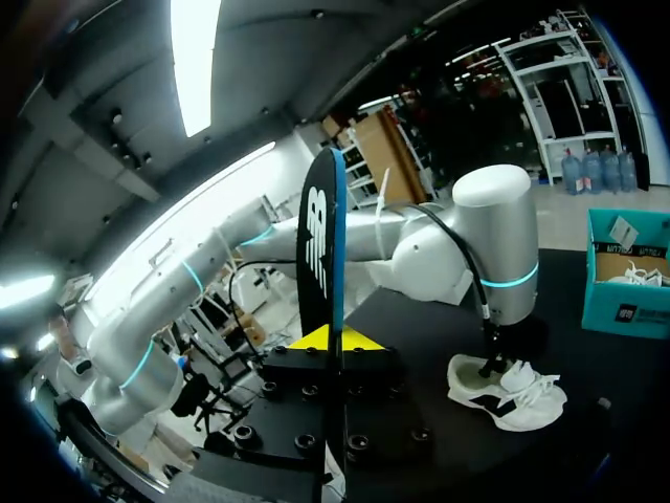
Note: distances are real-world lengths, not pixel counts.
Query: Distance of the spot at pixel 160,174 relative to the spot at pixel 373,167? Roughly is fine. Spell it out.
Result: Fourteen feet.
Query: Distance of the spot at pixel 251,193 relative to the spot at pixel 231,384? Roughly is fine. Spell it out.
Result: Twelve feet.
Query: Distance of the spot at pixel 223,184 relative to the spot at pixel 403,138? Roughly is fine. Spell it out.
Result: Twelve feet.
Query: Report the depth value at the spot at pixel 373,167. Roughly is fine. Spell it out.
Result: Twelve feet.
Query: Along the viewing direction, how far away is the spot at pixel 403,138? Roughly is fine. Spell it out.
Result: Ten feet.
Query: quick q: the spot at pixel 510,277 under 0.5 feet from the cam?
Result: No.
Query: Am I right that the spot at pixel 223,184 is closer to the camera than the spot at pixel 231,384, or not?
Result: No.
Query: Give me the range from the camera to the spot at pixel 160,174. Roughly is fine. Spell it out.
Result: Eleven feet.
